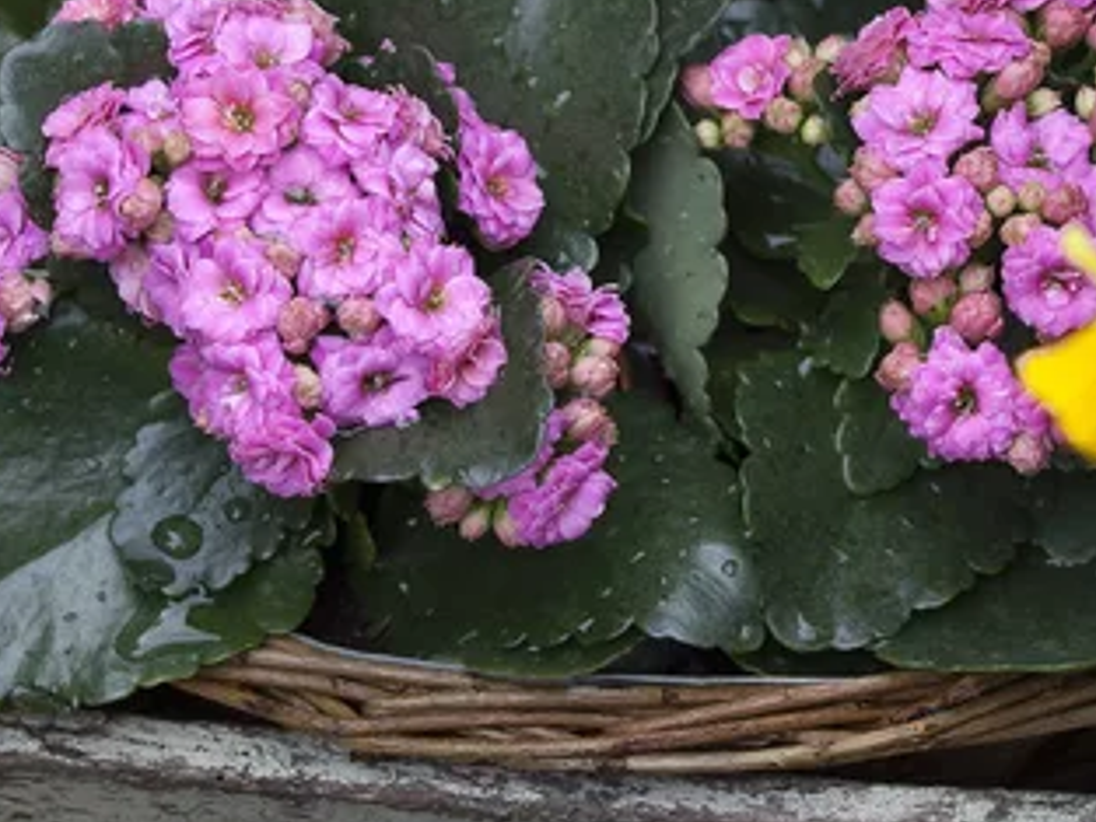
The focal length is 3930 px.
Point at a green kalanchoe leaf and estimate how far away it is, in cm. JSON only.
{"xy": [36, 533], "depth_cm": 77.5}
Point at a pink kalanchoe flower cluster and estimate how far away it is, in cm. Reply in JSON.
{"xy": [271, 232], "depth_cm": 74.2}
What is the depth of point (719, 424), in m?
0.808
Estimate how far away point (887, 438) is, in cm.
78.1
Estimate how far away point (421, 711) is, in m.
0.769
